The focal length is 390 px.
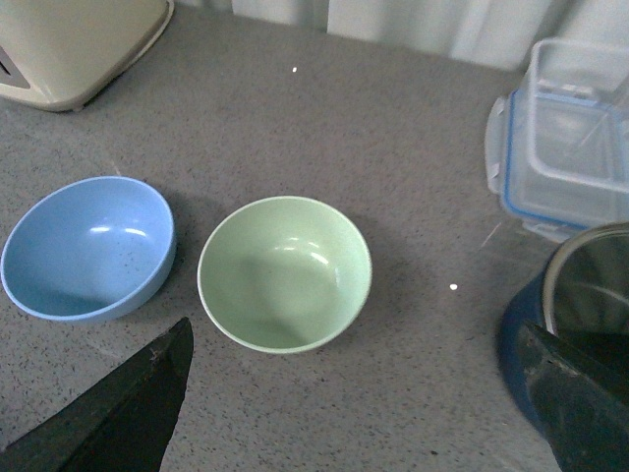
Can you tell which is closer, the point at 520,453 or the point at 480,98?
the point at 520,453

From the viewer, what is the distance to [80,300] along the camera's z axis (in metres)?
0.327

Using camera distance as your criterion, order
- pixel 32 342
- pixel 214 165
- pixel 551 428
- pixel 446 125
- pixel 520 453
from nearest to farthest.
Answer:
pixel 551 428
pixel 520 453
pixel 32 342
pixel 214 165
pixel 446 125

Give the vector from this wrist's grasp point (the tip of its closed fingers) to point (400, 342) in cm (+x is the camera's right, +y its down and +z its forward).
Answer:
(6.3, 6.2, 22.3)

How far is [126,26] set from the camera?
487 mm

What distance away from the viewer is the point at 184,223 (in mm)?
387

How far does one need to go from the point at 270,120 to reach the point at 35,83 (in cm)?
25.3

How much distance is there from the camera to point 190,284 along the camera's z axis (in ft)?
1.153

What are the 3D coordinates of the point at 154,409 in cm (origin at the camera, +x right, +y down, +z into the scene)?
(-3.3, 3.4, 7.9)

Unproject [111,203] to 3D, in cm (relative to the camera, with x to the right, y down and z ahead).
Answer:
(-18.8, -3.5, 35.9)

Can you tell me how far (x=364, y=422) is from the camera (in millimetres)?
291

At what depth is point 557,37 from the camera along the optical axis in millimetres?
468

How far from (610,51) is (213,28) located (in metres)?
0.506

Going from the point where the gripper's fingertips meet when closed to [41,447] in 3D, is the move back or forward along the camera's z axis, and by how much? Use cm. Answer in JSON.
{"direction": "back", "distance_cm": 4.2}

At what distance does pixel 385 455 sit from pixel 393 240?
184mm

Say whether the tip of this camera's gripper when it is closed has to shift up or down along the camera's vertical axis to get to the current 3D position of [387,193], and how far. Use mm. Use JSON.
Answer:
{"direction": "up", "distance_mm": 72}

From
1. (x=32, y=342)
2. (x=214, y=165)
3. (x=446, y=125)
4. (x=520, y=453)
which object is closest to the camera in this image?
(x=520, y=453)

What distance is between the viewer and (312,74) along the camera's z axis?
1.679 ft

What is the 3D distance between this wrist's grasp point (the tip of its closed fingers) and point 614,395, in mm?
56

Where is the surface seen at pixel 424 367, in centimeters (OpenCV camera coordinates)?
(8.7, 10.1, 31.2)

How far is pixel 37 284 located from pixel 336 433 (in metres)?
0.262

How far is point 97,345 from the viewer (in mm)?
322

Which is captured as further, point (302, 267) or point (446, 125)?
point (446, 125)

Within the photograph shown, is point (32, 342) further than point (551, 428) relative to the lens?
Yes

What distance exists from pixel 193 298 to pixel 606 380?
31.6 cm

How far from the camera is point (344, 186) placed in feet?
1.349

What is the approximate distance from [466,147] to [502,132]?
0.041 metres
